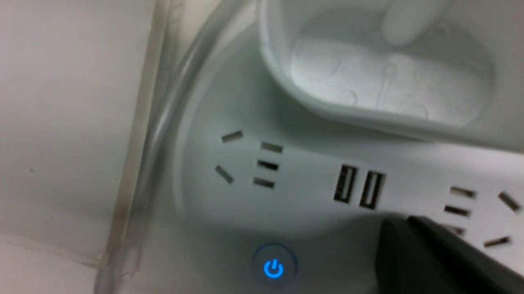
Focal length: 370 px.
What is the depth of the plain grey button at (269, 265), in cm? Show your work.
Actual span ~ 1.6 cm
Opposite edges: (251, 265), (296, 265)
Span in the image = 296 - 251 = 45 px
Depth = focal length * actual span / span in the image = 370 * 1.6 / 45 = 13.2 cm
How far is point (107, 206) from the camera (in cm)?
12.6
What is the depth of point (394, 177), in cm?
12.1
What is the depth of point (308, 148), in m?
0.124
